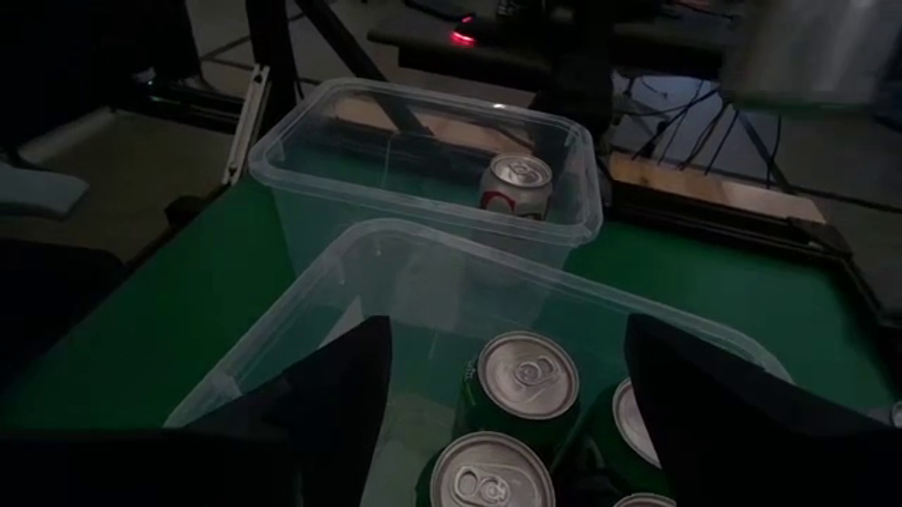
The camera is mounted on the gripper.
Q1. How long is a straight line from the fingertips to the green soda can at pixel (486, 472)?
1: 12.3 centimetres 2: 41.7 centimetres 3: 22.7 centimetres
A1. 1: 12.3 centimetres

